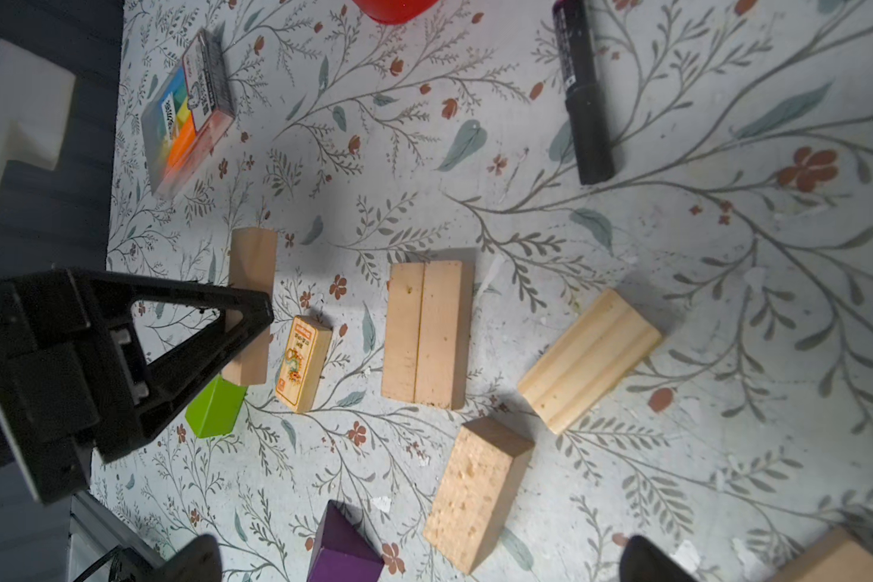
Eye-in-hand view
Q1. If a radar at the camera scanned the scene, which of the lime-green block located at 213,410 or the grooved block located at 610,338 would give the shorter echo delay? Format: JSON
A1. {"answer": "the grooved block"}

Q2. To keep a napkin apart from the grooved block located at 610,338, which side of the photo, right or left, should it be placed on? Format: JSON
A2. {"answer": "left"}

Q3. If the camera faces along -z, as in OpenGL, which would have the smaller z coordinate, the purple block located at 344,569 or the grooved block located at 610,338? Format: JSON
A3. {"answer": "the purple block"}

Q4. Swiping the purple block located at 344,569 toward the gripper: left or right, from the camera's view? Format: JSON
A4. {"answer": "right"}

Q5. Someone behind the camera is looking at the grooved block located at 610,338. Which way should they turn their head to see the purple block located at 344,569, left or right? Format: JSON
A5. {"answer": "left"}

